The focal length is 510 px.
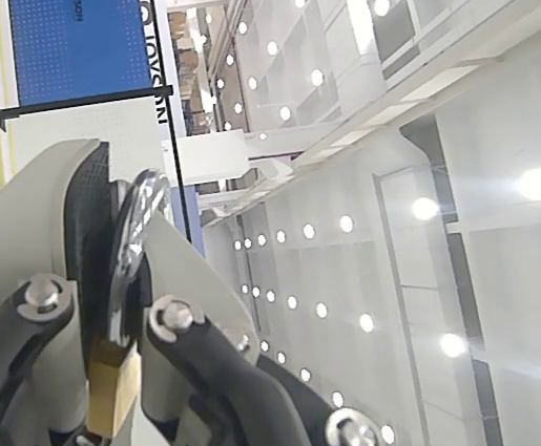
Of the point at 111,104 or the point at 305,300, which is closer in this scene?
the point at 111,104

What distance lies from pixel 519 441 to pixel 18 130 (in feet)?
18.702

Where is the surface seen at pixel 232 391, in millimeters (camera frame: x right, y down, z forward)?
(-7, 33, 100)

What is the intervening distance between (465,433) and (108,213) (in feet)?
23.145

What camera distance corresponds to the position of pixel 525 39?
186.75 inches

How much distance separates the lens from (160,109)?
8.162ft

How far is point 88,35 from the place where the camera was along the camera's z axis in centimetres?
269.6

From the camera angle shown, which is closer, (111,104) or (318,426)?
(318,426)

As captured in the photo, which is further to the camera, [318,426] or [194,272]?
[194,272]

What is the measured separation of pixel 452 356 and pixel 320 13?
14.831 feet

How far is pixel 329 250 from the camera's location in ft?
26.048

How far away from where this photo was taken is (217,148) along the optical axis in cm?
675.9

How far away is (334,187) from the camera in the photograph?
300.71 inches

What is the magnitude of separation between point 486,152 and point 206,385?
18.941 ft

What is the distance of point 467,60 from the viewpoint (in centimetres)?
490.2

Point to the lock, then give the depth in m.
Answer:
(111,388), 0.135 m

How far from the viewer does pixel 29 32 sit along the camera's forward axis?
265.4 centimetres

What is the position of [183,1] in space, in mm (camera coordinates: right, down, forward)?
(-1291, -3476, 7642)
